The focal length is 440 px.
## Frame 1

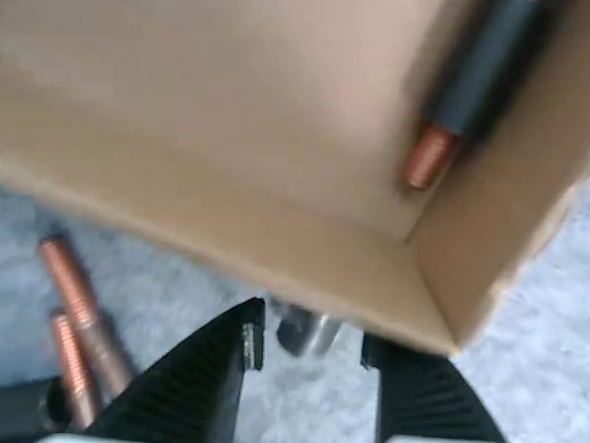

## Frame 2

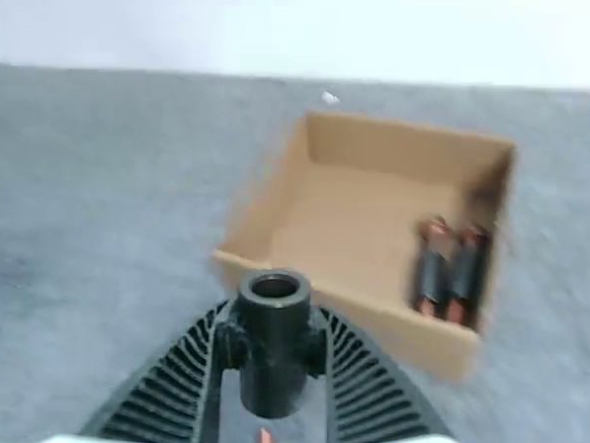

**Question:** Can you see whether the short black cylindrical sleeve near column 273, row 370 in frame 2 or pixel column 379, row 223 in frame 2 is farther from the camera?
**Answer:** pixel column 379, row 223 in frame 2

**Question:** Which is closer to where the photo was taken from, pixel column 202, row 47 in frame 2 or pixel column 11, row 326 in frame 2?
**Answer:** pixel column 11, row 326 in frame 2

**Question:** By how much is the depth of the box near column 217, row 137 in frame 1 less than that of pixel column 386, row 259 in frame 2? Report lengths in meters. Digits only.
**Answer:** 0.176

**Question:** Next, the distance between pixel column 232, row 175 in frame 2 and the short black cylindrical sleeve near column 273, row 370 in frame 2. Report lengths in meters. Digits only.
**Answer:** 0.300

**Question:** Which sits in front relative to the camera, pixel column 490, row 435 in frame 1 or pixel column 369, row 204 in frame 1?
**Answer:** pixel column 490, row 435 in frame 1

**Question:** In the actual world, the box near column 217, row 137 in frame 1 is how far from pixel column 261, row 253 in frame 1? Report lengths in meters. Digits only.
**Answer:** 0.047

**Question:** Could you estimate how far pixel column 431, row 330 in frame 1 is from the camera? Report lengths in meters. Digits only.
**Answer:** 0.094

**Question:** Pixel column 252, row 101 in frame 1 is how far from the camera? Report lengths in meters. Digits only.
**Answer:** 0.123

